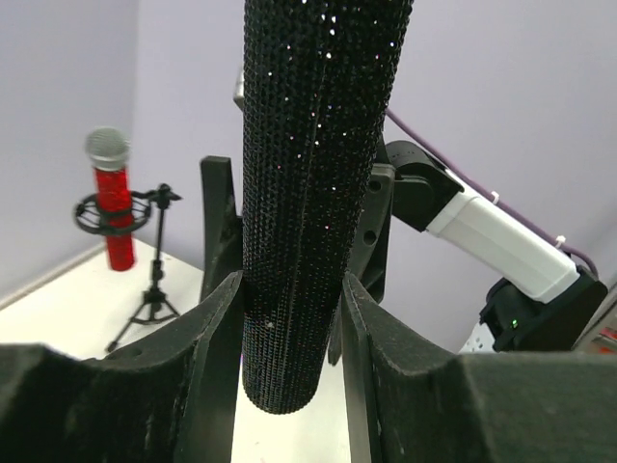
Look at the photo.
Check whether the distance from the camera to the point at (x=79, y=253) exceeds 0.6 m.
Yes.
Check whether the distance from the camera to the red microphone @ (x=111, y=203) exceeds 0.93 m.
No.
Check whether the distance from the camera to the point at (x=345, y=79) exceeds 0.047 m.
Yes.
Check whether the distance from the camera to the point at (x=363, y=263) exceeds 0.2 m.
Yes.
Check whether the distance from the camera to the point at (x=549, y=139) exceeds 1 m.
No.
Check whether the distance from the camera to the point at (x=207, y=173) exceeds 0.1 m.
Yes.
